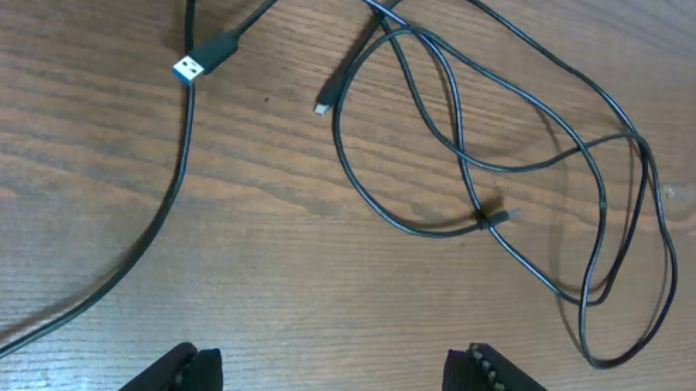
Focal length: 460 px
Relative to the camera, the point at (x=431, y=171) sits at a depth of 346 millimeters.
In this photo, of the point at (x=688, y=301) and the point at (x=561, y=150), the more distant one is the point at (x=688, y=301).
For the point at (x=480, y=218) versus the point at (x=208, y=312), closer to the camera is the point at (x=208, y=312).
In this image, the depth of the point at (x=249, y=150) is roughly 285 millimeters.
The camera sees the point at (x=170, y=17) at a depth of 268 millimeters.
